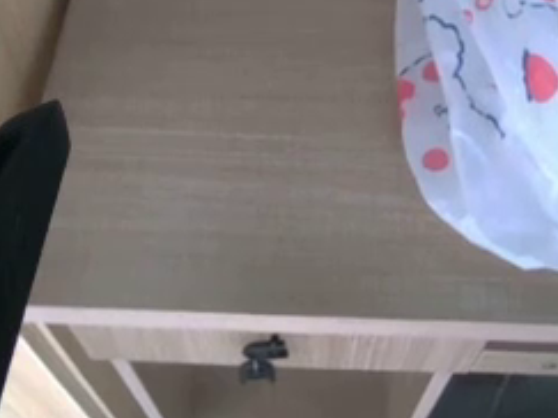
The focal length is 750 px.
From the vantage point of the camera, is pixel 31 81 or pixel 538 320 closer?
pixel 538 320

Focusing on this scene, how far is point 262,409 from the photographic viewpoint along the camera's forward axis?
1.047 meters

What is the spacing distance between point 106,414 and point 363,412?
344mm

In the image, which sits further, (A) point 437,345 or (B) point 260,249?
(A) point 437,345

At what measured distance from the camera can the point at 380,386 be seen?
3.485 ft

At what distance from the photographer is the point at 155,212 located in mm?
503

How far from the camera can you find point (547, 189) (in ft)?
1.467

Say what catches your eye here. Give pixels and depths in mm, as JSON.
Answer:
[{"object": "bag", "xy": [517, 70], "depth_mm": 426}]

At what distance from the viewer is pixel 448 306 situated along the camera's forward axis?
0.470 meters

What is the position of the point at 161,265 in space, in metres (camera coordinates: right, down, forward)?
(-0.074, 0.035, 0.485)

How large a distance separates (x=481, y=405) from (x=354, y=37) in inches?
29.57

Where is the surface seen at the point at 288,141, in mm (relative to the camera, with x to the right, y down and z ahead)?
(6, -46, 532)

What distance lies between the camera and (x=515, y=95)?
433mm

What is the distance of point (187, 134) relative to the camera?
535mm

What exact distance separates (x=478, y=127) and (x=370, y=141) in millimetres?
88

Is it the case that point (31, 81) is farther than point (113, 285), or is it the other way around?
point (31, 81)

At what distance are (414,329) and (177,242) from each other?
156 millimetres

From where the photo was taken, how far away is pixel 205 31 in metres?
0.582
